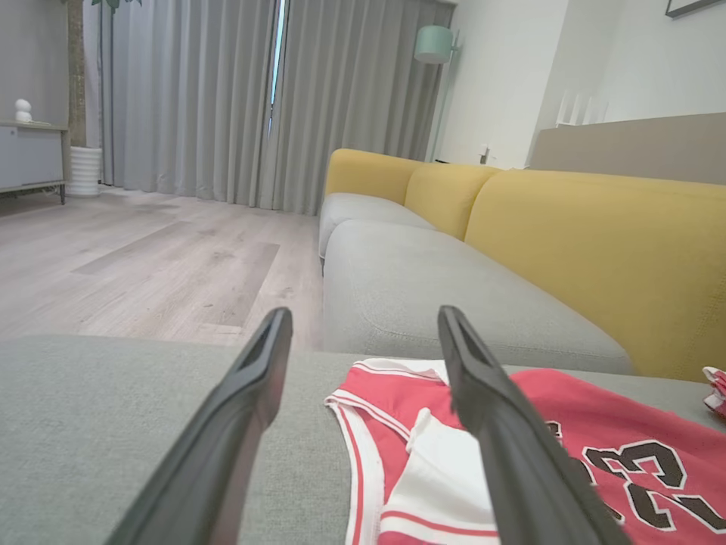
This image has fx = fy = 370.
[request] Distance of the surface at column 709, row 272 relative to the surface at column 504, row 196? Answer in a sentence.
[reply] The surface at column 504, row 196 and the surface at column 709, row 272 are 0.83 meters apart.
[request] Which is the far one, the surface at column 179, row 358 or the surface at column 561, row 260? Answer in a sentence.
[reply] Of the surface at column 179, row 358 and the surface at column 561, row 260, the camera is farther from the surface at column 561, row 260.
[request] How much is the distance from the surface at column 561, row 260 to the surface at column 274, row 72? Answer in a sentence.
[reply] A straight line from the surface at column 561, row 260 to the surface at column 274, row 72 would be 3.16 meters long.
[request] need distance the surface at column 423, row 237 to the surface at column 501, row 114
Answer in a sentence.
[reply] The actual distance between the surface at column 423, row 237 and the surface at column 501, row 114 is close to 1.29 meters.
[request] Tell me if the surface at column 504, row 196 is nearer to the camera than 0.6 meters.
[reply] No
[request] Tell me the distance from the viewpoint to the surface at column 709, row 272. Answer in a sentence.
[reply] The depth of the surface at column 709, row 272 is 0.65 meters.
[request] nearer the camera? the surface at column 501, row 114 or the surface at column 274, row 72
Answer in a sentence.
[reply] From the camera's viewpoint, the closer of the surface at column 501, row 114 and the surface at column 274, row 72 is the surface at column 501, row 114.
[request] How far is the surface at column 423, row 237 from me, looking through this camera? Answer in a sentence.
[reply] Seen from the camera, the surface at column 423, row 237 lies at a depth of 1.36 meters.
